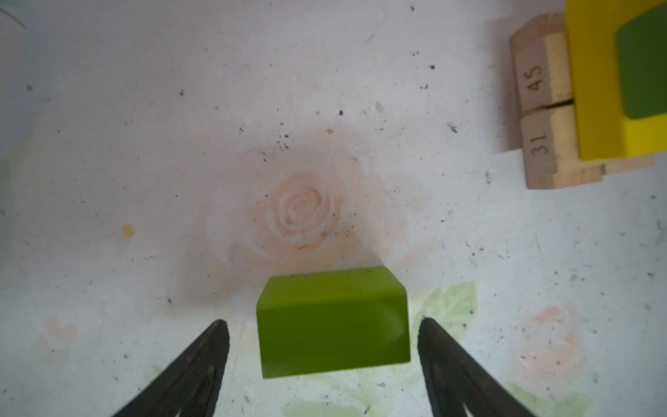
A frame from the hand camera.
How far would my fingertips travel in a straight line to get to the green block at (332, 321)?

approx. 0.3 inches

